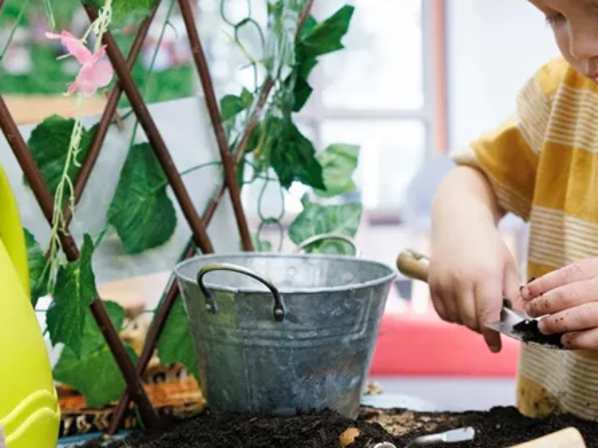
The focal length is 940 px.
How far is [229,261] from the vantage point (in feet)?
2.69

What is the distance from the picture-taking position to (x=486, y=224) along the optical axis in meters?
0.88

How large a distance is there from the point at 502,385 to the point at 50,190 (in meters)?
0.94

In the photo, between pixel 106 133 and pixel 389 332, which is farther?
pixel 389 332

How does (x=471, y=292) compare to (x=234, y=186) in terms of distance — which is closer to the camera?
(x=471, y=292)

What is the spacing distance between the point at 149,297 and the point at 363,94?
2.98 meters

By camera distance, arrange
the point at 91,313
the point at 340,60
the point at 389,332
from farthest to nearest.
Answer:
1. the point at 340,60
2. the point at 389,332
3. the point at 91,313

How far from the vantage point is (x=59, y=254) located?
0.80 meters

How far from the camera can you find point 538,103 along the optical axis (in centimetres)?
97

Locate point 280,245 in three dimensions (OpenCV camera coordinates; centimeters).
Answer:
(-2, 2, 101)

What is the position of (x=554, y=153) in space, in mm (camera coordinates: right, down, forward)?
(254, -71, 944)

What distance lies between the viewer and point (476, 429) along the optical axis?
0.72 meters

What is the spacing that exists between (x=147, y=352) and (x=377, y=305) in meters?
0.25

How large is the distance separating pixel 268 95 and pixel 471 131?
358 centimetres

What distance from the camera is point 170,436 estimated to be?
70 cm

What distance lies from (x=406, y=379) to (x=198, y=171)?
2.49ft

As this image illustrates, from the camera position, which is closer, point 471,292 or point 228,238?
point 471,292

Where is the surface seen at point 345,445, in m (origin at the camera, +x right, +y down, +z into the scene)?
(0.03, 0.15, 0.65)

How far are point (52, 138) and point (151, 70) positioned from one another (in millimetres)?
371

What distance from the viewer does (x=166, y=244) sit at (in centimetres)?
91

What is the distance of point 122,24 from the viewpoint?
2.91ft

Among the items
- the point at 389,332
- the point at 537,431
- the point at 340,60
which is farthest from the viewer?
the point at 340,60

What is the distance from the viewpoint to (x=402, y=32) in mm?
4329
